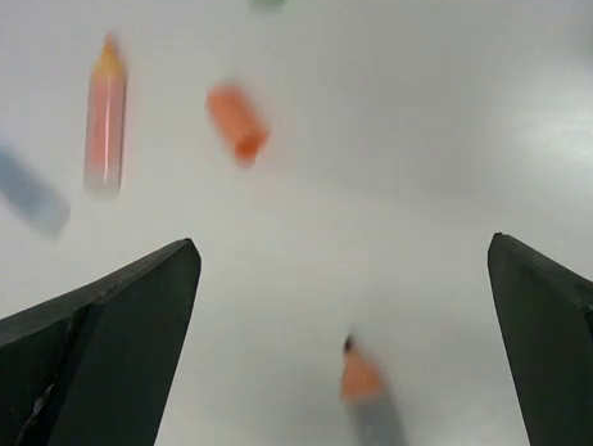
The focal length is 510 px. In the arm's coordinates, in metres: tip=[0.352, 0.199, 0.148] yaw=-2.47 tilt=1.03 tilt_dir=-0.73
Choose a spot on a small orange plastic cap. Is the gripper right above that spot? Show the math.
Small orange plastic cap: at (234, 115)
Spot straight below the gripper: (414, 248)
Error right in the picture ≈ -0.104 m
Error up in the picture ≈ 0.079 m
Picture right, in the arm's axes = (cos(yaw), sin(yaw)) = (cos(-2.47), sin(-2.47)) = (-0.783, -0.622)
Picture up, in the arm's axes = (-sin(yaw), cos(yaw)) = (0.622, -0.783)
Move = error right × picture right + error up × picture up = -0.104 × (-0.783, -0.622) + 0.079 × (0.622, -0.783) = (0.131, 0.003) m
New position = tip + move = (0.352, 0.199) + (0.131, 0.003) = (0.483, 0.202) m
Distance to move = √(0.131² + 0.003²) = 0.131 m
Lined up (within 0.02 m)? 0.131 ≥ 0.02, so no
